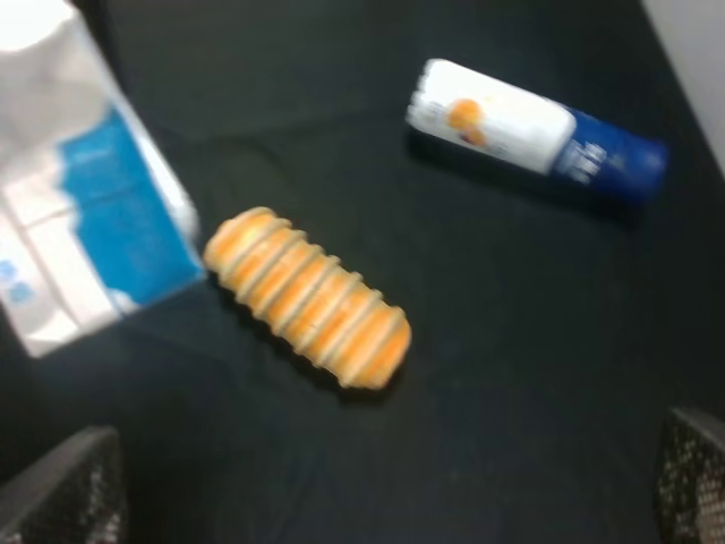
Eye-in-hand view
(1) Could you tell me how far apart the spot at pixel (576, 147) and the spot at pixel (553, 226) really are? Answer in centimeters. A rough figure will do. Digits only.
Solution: 6
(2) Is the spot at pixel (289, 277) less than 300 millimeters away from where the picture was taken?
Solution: No
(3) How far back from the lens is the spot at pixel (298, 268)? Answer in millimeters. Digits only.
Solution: 430
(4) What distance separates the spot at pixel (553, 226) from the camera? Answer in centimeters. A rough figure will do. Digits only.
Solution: 52
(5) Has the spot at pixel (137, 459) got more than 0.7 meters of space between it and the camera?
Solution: No
